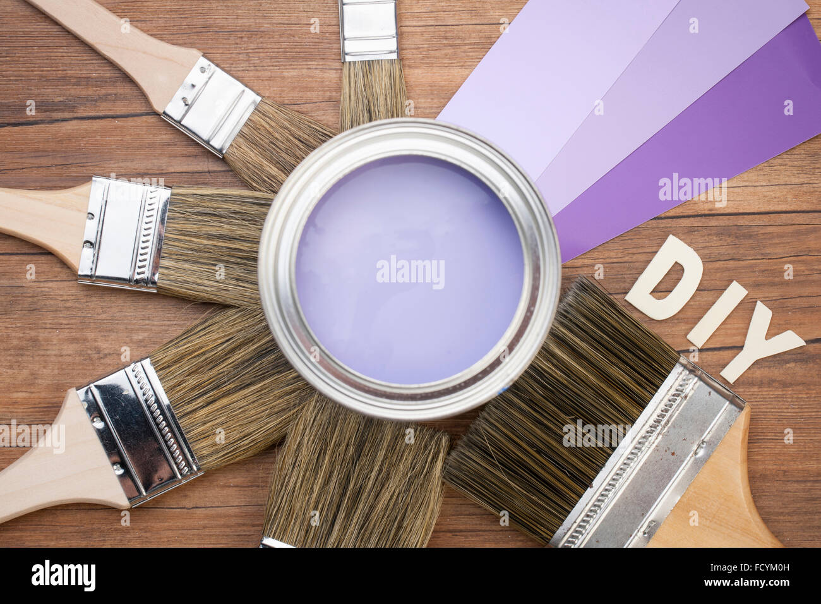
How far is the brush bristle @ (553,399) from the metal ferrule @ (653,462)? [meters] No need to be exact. 0.05
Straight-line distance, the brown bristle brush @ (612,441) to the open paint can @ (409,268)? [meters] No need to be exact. 0.11
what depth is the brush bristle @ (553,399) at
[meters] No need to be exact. 0.32
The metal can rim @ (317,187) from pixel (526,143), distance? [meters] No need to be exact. 0.10
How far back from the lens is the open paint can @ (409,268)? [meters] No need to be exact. 0.28
